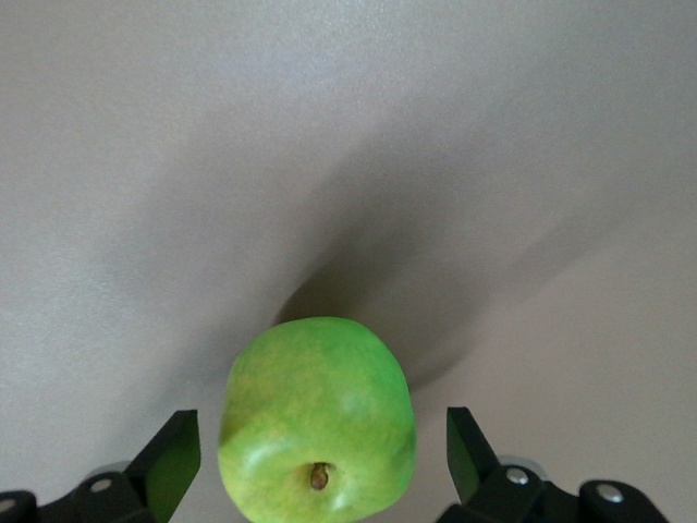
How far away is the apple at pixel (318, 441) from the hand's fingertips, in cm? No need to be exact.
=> I'd put it at 2 cm.
